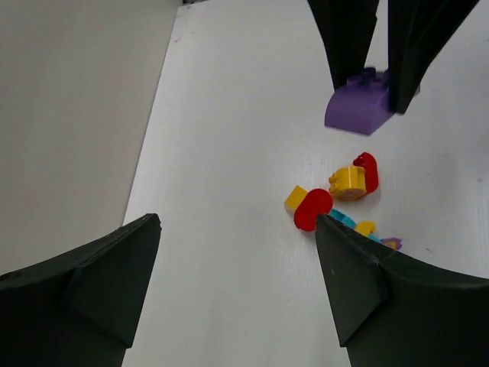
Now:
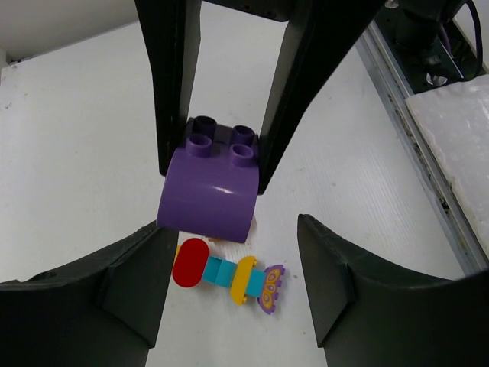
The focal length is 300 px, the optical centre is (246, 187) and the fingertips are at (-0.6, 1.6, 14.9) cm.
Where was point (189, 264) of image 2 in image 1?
[311, 211]
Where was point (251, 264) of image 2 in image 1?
[369, 230]
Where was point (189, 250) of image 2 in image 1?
[314, 199]
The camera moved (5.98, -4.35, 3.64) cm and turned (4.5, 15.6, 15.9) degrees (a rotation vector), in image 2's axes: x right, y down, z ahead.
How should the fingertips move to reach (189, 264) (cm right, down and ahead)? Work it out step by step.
Same point in image 1: (311, 211)
Lens distortion: small
With the camera's turn undone = (311, 211) rotated by (-4.5, -15.6, -15.9) degrees = (237, 227)
Shift in x = 237 − 189 = 48 px
Pixels from centre = 237 − 246 = -9 px
Depth = (focal length × move right − pixels from centre × move ahead) ÷ shift = (300 × 5.98 − (-9) × 3.64) ÷ 48 = (1794 − (-32.76)) ÷ 48 = 1826.76 ÷ 48 = 38.1 cm
Right of the camera = (x − centre x) × depth ÷ focal length = (189 − 246) × 38.1 ÷ 300 = -7.2 cm
Down from the camera = (y − centre y) × depth ÷ focal length = (264 − 187) × 38.1 ÷ 300 = 9.8 cm
From the fingertips = (right, down, depth) − fingertips = (-7.2, 9.8, 38.1) − (-0.6, 1.6, 14.9) = (-6.6, 8.2, 23.2) cm
Would closing now pinch that exact spot? no
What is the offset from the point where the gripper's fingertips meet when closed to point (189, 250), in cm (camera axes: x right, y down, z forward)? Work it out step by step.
Same point in image 1: (314, 199)
Lens distortion: small
With the camera's turn undone = (314, 199) rotated by (-4.5, -15.6, -15.9) degrees = (236, 214)
Shift in x = 236 − 189 = 47 px
Pixels from centre = 236 − 246 = -10 px
Depth = (focal length × move right − pixels from centre × move ahead) ÷ shift = (300 × 5.98 − (-10) × 3.64) ÷ 47 = (1794 − (-36.4)) ÷ 47 = 1830.4 ÷ 47 = 38.9 cm
Right of the camera = (x − centre x) × depth ÷ focal length = (189 − 246) × 38.9 ÷ 300 = -7.4 cm
Down from the camera = (y − centre y) × depth ÷ focal length = (250 − 187) × 38.9 ÷ 300 = 8.2 cm
From the fingertips = (right, down, depth) − fingertips = (-7.4, 8.2, 38.9) − (-0.6, 1.6, 14.9) = (-6.8, 6.6, 24.0) cm
Would closing now pinch that exact spot? no
